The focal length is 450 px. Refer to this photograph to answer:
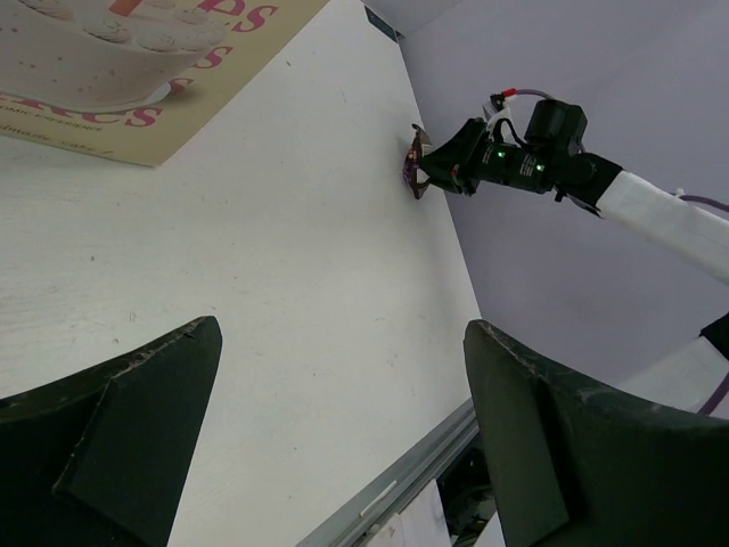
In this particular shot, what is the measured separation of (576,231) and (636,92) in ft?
0.78

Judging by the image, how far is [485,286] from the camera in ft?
2.86

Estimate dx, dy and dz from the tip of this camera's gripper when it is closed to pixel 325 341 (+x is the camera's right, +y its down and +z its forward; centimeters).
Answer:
(-2.6, 4.7, 30.4)

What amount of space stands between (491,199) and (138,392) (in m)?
0.84

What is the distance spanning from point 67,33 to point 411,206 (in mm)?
560

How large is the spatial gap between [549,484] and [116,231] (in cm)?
30.9

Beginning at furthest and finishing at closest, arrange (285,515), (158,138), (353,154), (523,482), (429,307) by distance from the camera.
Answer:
(429,307), (353,154), (285,515), (158,138), (523,482)

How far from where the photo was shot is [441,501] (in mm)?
539

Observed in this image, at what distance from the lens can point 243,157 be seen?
1.409ft

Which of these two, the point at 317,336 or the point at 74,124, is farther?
the point at 317,336

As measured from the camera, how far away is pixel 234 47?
0.763 ft

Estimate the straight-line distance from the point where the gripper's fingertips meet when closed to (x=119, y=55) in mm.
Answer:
176

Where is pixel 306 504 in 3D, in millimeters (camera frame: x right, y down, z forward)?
(-41, 192, 376)

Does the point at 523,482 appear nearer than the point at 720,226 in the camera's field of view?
Yes

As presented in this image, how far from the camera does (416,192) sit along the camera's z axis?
2.350 feet

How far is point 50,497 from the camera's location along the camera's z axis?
6.9cm

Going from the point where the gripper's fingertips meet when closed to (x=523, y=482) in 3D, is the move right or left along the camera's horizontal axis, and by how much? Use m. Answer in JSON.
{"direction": "right", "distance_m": 0.042}

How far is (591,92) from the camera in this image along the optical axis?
29.69 inches

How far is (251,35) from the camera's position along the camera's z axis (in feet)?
0.74

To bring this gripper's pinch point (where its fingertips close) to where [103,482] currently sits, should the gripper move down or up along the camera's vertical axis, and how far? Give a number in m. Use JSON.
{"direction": "down", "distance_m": 0.021}

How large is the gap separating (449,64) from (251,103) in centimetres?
56.9

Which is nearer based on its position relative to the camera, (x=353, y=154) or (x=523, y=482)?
(x=523, y=482)

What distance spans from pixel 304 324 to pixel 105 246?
0.636ft

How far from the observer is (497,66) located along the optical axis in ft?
2.74

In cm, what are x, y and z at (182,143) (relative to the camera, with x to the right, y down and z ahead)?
(-12.4, -9.7, 32.0)

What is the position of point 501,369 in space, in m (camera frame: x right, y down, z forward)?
(0.036, 0.023, 0.111)

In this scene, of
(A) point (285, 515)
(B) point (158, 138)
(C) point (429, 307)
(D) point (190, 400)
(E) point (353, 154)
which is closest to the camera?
(D) point (190, 400)
